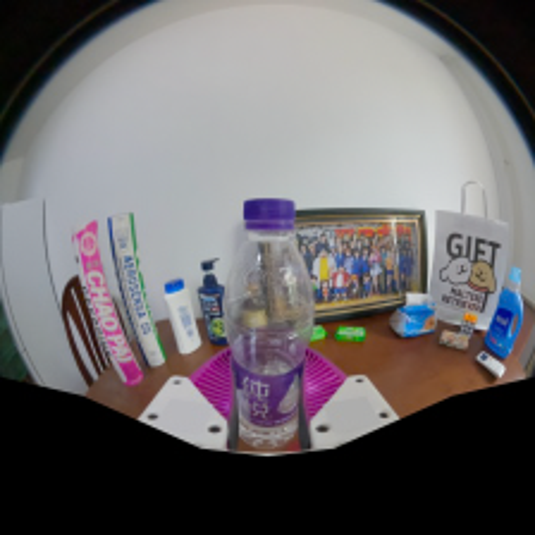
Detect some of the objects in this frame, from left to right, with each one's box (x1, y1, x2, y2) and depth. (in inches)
pink shuttlecock tube: [74, 220, 143, 385]; 11.4 in
white bottle: [165, 279, 201, 353]; 19.4 in
blue bottle: [198, 258, 227, 344]; 19.9 in
framed group photo: [296, 208, 428, 320]; 24.0 in
green small package: [310, 325, 327, 342]; 21.2 in
green small package: [334, 327, 365, 342]; 20.3 in
blue tissue pack: [389, 303, 437, 337]; 17.7 in

